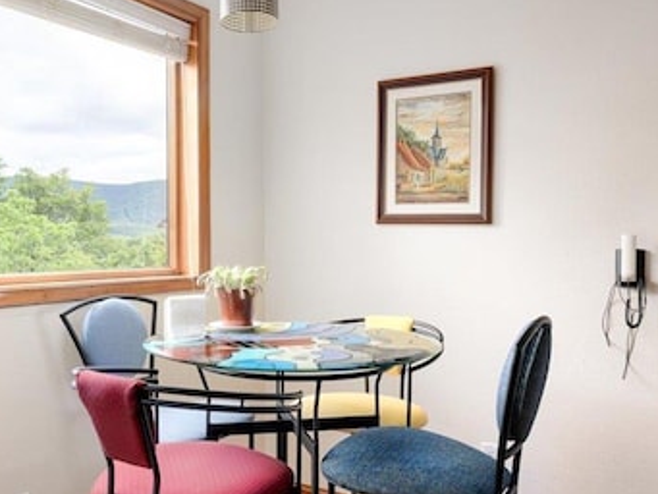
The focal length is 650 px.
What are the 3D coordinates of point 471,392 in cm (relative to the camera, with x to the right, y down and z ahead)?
(60, 62, 286)

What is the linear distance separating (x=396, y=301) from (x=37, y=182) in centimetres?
163

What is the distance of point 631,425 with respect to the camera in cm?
257

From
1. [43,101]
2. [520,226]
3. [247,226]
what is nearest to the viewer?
[43,101]

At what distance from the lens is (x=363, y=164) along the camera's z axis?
3092 mm

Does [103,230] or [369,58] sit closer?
[103,230]

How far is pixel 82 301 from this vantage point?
231 cm

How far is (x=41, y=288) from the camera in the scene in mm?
2148

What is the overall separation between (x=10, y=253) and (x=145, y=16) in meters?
1.14

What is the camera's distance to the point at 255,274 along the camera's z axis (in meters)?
2.04

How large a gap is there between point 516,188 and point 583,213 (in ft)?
0.90

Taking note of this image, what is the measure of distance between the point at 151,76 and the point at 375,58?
1.03 m

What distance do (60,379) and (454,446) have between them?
4.43ft

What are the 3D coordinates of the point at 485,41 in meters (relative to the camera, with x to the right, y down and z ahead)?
(0.65, -0.86, 2.81)

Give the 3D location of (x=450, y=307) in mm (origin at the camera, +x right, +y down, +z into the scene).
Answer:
(519, 264, 2903)

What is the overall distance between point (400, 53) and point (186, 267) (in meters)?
1.37

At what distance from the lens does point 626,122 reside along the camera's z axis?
8.42 feet

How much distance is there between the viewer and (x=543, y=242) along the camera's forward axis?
271cm

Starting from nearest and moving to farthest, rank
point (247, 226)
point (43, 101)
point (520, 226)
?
point (43, 101) → point (520, 226) → point (247, 226)

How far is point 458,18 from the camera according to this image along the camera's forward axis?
286 centimetres

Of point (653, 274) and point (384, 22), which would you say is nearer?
point (653, 274)

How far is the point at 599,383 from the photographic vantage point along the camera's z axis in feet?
8.62
